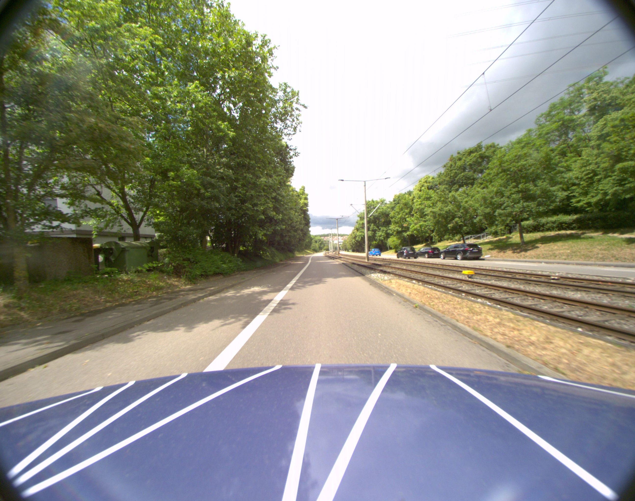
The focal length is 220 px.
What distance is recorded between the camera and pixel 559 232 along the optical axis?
77.8 ft

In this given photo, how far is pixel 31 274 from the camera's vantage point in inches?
242

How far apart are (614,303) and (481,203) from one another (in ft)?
65.4

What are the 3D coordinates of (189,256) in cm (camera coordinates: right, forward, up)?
(-638, 1098, -16)

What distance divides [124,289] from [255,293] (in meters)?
4.29

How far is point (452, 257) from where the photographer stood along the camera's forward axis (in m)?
23.0

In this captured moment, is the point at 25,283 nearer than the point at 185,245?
Yes

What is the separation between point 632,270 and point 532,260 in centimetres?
695

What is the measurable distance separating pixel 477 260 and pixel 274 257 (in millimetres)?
23700

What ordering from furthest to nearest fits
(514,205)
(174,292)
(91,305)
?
(514,205) > (174,292) > (91,305)

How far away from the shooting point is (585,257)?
15.1m

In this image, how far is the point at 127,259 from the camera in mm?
8777

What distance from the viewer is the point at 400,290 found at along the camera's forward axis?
795cm

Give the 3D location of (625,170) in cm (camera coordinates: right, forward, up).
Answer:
(1658, 1206, 446)

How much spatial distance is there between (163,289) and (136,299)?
53.3 inches

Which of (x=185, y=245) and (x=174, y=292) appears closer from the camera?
(x=174, y=292)

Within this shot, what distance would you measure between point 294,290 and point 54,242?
749cm

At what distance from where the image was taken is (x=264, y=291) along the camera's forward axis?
31.7ft

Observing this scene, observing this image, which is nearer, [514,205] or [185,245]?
[185,245]

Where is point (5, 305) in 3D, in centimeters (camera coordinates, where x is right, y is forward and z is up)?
(-701, 499, -118)

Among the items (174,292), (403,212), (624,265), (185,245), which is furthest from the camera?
(403,212)

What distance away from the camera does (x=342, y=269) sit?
18218 millimetres

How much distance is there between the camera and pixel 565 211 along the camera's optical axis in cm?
2773
